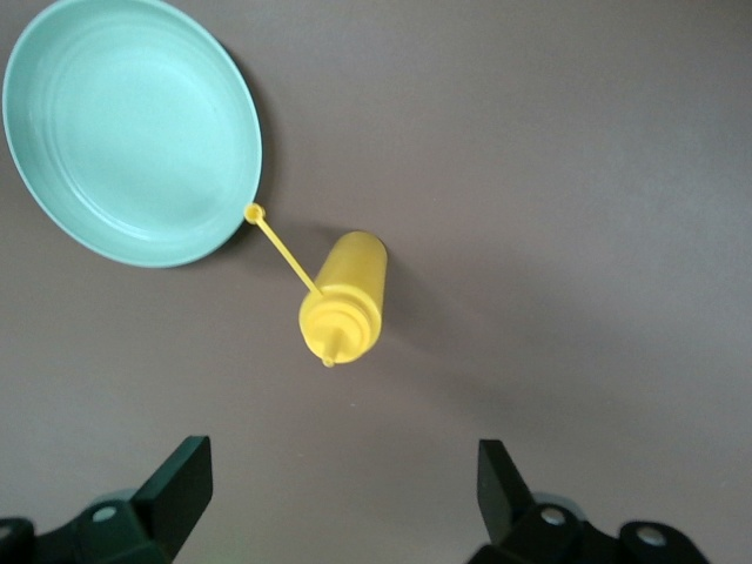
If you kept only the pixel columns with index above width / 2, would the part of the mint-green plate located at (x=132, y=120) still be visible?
No
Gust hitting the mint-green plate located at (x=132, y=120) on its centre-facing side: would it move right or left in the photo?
Left
